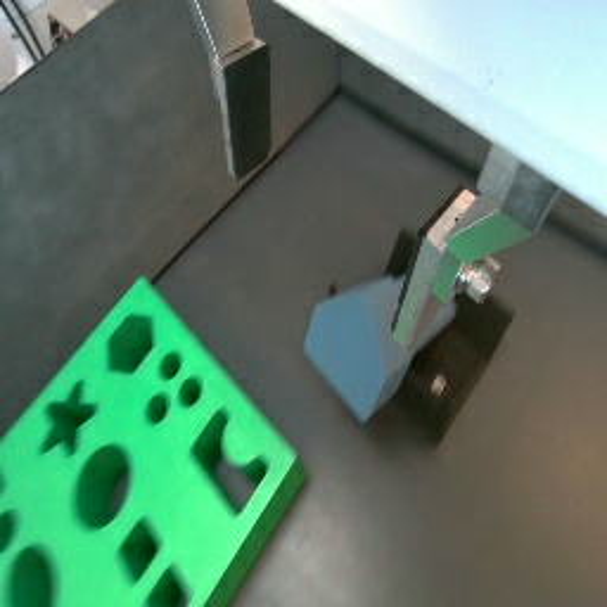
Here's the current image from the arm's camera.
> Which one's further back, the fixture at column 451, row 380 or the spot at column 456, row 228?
the fixture at column 451, row 380
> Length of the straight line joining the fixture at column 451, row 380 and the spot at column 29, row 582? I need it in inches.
roughly 15.3 in
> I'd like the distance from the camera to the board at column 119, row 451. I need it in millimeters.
roughly 338 mm
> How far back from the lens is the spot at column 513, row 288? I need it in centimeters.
roughly 36.7 cm
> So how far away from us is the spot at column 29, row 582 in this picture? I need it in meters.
roughly 0.313 m
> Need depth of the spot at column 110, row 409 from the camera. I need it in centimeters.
roughly 34.0 cm
